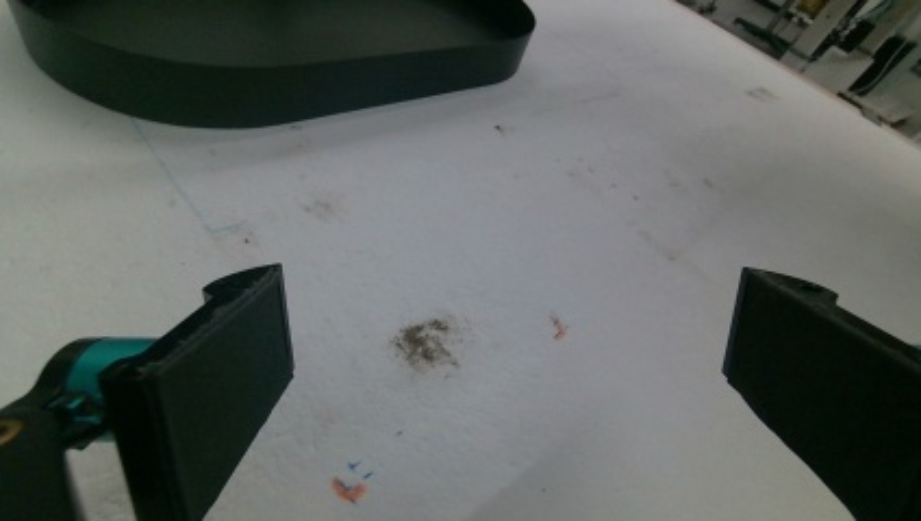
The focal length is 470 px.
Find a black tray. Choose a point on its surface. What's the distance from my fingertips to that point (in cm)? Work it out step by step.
Where the fingertips would meet: at (500, 291), depth ≈ 11.4 cm
Black tray: at (270, 53), depth ≈ 26.1 cm
Ahead = object depth − fingertip depth = 26.1 − 11.4 = 14.7 cm
Right of the fingertips ≈ -11.5 cm
Down from the fingertips ≈ -12.3 cm
Straight-line distance = √(ahead² + right² + down²) = √(14.7² + (-11.5)² + (-12.3)²) = 22.4 cm
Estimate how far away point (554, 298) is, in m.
0.201
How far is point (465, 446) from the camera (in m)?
0.148
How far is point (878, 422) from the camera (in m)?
0.065
